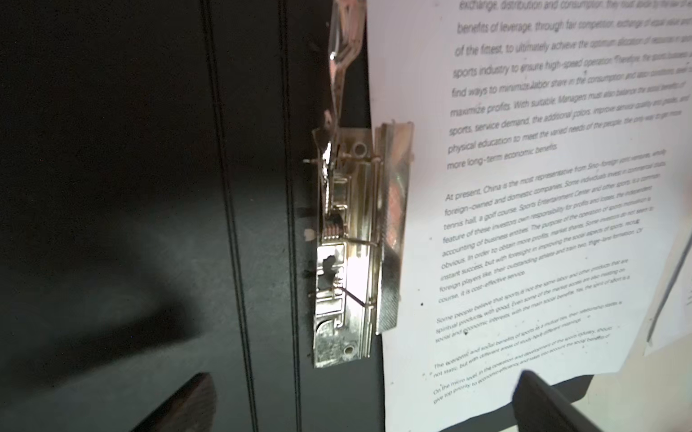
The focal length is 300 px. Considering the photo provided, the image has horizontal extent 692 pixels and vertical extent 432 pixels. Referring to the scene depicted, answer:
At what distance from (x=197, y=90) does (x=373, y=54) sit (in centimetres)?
5.5

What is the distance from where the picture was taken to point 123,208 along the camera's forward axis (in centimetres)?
9.2

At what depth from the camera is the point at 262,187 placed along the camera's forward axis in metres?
0.103

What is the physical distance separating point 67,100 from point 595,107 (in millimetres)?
194

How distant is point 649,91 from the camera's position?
5.56 inches

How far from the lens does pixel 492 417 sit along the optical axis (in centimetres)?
20.6

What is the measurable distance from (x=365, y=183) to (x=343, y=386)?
103 millimetres

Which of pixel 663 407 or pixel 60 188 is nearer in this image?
pixel 60 188

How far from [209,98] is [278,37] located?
2.6 cm

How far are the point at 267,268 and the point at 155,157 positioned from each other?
49 mm

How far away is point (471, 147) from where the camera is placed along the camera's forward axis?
122 millimetres

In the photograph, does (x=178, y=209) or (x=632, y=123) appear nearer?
(x=178, y=209)

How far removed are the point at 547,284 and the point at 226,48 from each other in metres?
0.191

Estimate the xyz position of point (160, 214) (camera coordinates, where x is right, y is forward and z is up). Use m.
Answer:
(-0.057, 0.096, 0.000)

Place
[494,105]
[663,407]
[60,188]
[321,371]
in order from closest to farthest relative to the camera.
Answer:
[60,188] → [494,105] → [321,371] → [663,407]

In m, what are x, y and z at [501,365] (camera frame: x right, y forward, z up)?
(0.099, 0.186, -0.089)

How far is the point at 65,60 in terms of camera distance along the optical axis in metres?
0.077

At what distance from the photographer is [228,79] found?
0.089m

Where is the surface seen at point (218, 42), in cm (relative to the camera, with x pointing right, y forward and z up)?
(-3.5, 8.5, 4.4)

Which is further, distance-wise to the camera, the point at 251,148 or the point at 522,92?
the point at 522,92

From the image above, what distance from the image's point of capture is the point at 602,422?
0.280 meters

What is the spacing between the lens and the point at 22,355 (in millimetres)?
99

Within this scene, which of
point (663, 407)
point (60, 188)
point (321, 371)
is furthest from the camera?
point (663, 407)
